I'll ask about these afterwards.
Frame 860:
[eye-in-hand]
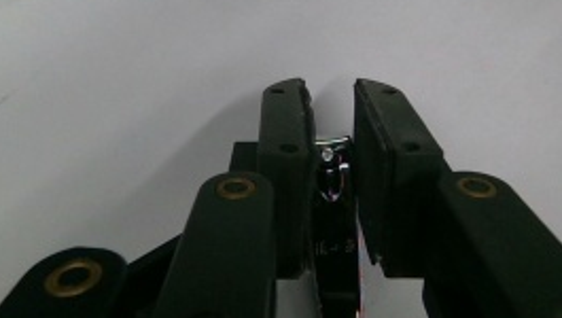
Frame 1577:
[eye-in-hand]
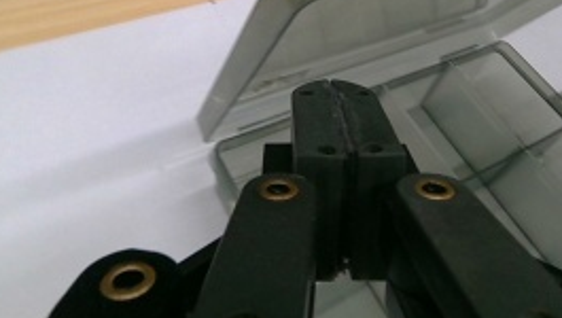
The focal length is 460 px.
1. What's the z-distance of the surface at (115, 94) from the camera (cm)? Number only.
26.3
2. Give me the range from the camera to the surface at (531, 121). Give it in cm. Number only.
27.1
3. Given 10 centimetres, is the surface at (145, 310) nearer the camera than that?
yes
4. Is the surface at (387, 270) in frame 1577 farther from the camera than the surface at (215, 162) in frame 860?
no
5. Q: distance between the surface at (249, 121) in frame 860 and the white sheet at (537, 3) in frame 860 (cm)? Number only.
9.1
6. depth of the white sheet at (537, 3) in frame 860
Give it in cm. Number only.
12.7
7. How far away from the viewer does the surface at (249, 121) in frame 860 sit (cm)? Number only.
11.1
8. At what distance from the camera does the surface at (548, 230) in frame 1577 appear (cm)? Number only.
23.7
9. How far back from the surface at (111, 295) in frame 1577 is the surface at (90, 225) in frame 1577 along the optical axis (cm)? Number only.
16.2
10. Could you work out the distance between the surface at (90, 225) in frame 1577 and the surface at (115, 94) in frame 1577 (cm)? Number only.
7.9
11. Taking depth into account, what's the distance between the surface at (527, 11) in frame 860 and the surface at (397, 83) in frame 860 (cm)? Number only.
4.7
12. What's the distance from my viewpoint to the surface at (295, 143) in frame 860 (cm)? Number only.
7.7
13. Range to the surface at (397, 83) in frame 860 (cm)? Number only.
11.8
